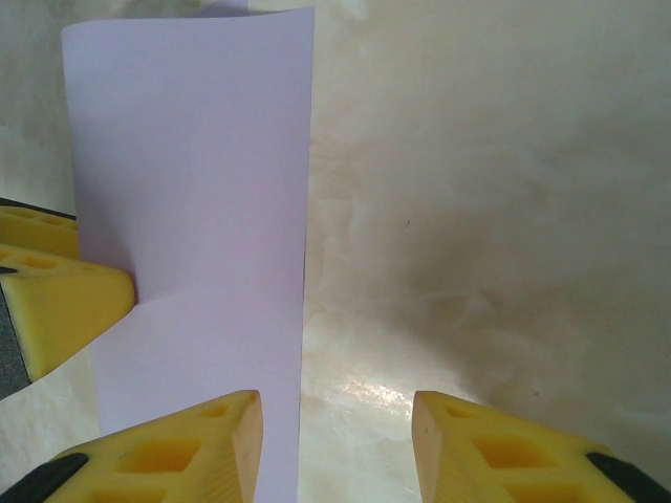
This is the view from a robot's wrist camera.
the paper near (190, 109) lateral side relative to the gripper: Left
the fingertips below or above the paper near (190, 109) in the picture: Below
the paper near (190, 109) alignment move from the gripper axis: Left by 52 mm; up by 56 mm
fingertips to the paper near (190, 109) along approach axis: 85 mm
